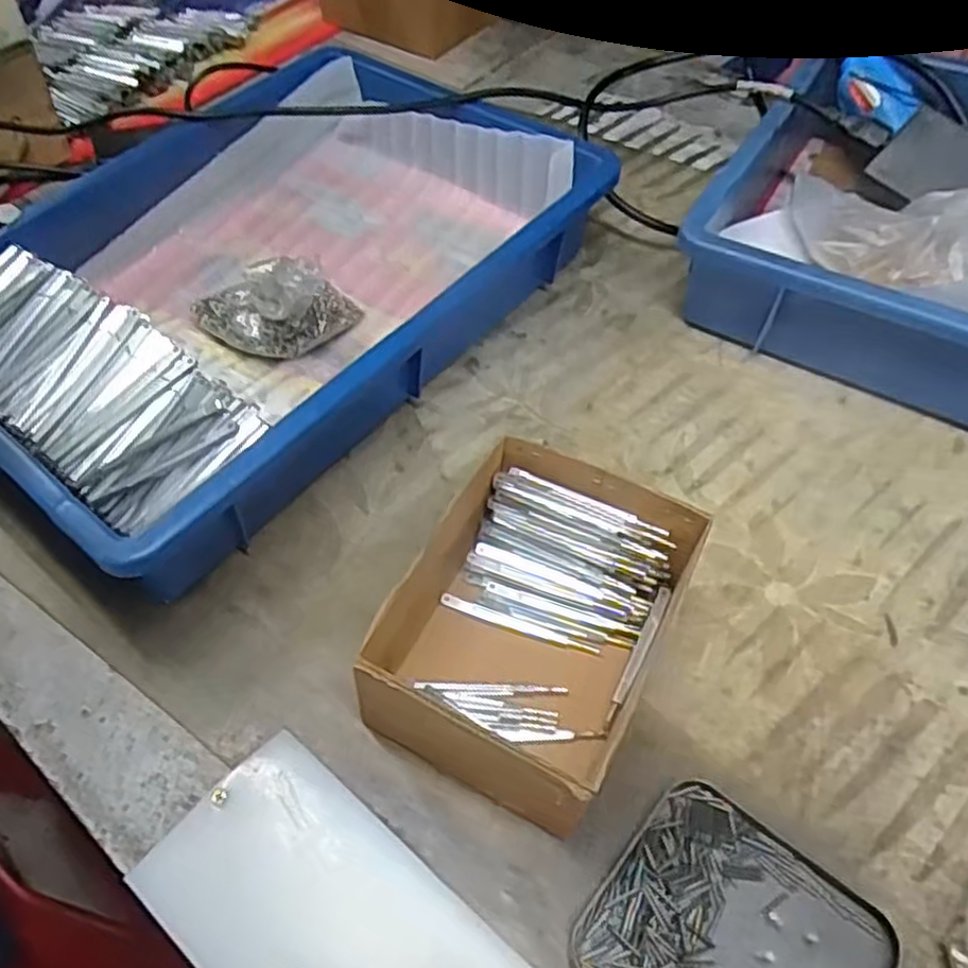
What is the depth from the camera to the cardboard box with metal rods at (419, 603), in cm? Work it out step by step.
Edge pixels: (601, 468), (456, 781)
Actual size parallel to the image plane ~ 16.5 cm
Apparent size = sqrt((601 - 456)**2 + (781 - 468)**2) = 345 px
Focal length ~ 780 px
Depth = focal length * actual size / apparent size = 780 * 16.5 / 345 = 37.3 cm
